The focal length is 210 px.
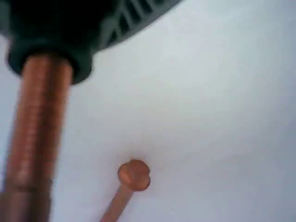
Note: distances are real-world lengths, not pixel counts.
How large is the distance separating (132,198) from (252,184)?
0.12 meters

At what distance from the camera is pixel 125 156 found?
0.24 meters

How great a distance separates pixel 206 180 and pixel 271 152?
0.08 m

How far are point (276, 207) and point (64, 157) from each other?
9.01 inches

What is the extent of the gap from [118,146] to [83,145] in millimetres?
43

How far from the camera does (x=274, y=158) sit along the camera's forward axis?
230mm

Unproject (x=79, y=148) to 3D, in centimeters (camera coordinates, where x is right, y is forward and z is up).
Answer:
(-7.9, 25.4, -4.9)

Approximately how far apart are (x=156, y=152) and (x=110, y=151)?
0.05 meters

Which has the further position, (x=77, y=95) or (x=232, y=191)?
(x=77, y=95)

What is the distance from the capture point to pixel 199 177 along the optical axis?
224mm

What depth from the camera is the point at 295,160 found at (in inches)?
8.95

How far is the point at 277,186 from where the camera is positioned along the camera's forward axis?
21.3cm

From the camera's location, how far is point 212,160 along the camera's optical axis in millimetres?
234

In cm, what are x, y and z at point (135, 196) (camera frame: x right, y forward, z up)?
(-1.0, 21.6, -9.1)

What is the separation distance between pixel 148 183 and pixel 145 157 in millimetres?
31

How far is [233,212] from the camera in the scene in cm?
20.1

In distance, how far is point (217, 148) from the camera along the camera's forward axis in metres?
0.24

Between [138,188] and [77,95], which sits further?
[77,95]

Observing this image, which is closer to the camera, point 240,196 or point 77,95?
point 240,196

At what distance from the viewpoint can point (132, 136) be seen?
259 millimetres

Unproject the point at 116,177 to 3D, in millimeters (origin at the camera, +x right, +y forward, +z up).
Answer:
(-32, 229, -76)
